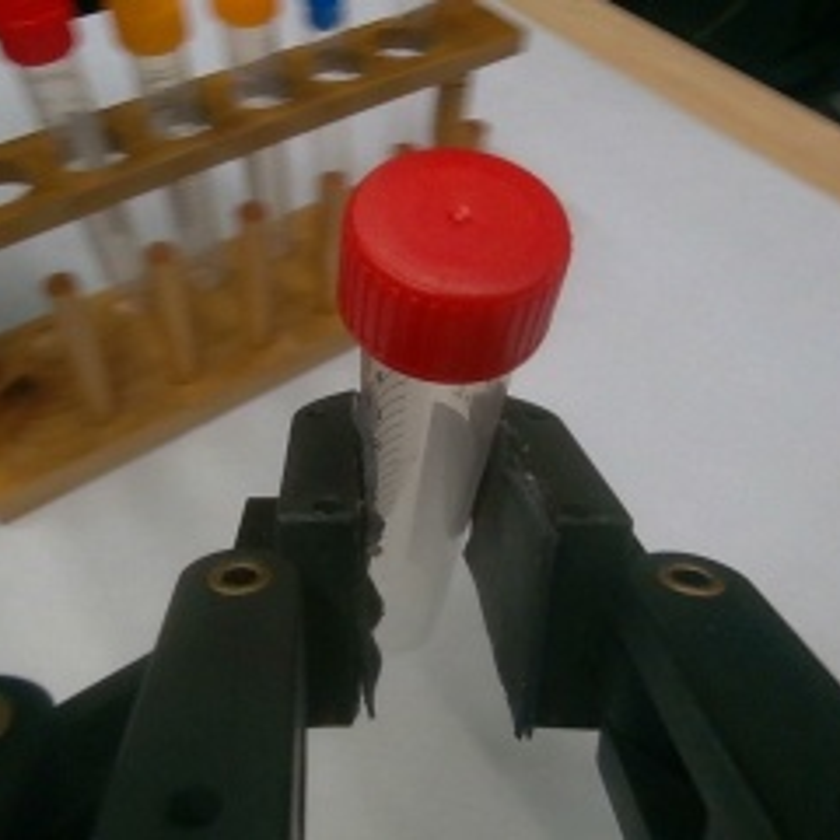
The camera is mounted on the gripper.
Query: Please say whether the red cap located at 456,239 appears left or right of the wooden rack located at 33,425 in the photo.
Result: right
Query: Based on the image, is the red cap located at 456,239 less than 4 centimetres across?
Result: yep
Query: Tell me: is the wooden rack located at 33,425 closer to or farther from the camera than the red cap located at 456,239?
Result: farther
Query: Which direction in the image, down or up, should the wooden rack located at 33,425 be moved toward the red cap located at 456,239?
Result: up
